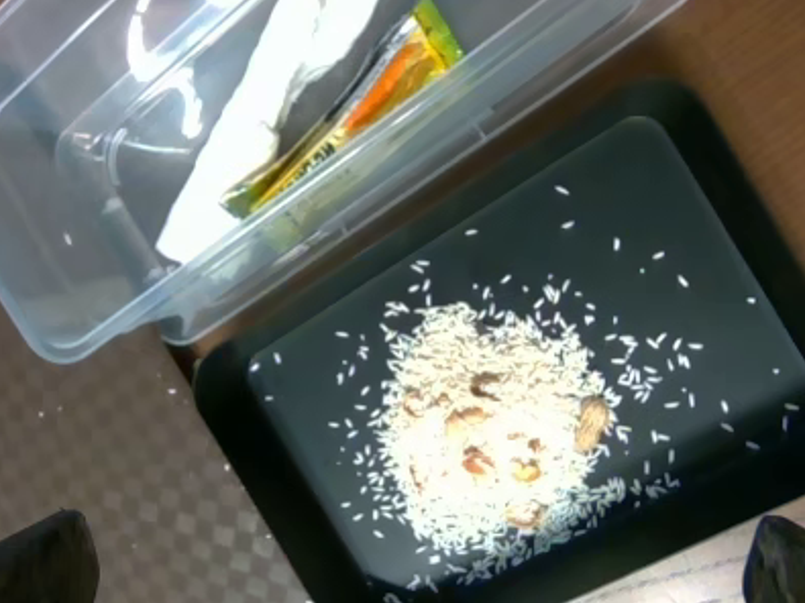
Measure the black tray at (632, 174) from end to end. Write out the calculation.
Physical size ≈ 28.2 cm
Opposite edges: (287, 552), (786, 250)
Size in the image = √((786 − 287)² + (552 − 250)²) = 583 px
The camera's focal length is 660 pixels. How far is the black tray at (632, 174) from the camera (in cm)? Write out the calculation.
Depth = focal length × physical size ÷ size in the image = 660 × 28.2 ÷ 583 = 31.9 cm
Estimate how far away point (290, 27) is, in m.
0.307
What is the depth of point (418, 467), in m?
0.348
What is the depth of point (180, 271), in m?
0.254
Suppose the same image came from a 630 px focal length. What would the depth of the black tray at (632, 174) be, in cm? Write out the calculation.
Depth = focal length × physical size ÷ size in the image = 630 × 28.2 ÷ 583 = 30.5 cm
